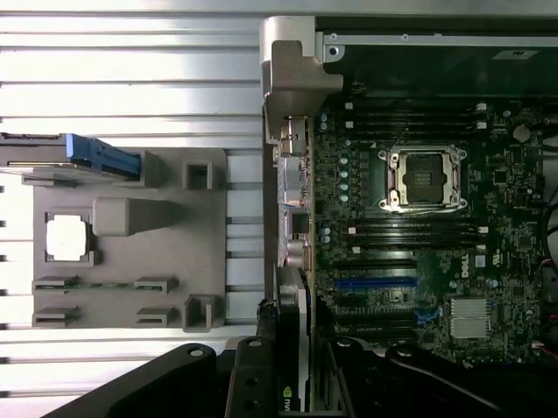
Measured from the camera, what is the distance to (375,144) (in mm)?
388

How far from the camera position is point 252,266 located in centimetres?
40.5

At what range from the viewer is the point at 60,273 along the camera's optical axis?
1.278 ft

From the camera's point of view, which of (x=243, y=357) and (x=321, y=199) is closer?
(x=243, y=357)

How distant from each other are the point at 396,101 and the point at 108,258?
14.72 inches

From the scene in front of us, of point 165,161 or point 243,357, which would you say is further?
point 165,161

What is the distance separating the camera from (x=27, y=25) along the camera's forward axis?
15.71 inches

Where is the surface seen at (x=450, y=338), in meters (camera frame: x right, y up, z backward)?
(0.198, -0.150, -0.393)

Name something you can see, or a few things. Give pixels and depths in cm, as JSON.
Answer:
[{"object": "gpu", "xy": [294, 336], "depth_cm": 13.0}]

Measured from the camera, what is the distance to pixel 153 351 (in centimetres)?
40.1

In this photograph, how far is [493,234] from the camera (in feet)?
1.294

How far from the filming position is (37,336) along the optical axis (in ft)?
1.315

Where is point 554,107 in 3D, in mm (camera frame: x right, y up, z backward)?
(325, 120, -405)

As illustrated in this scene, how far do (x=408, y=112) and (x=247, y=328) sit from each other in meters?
0.309

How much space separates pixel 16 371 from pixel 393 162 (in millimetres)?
504

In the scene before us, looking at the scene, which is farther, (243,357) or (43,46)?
(43,46)

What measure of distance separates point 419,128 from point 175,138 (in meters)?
0.279

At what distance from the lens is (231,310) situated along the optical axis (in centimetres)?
40.4
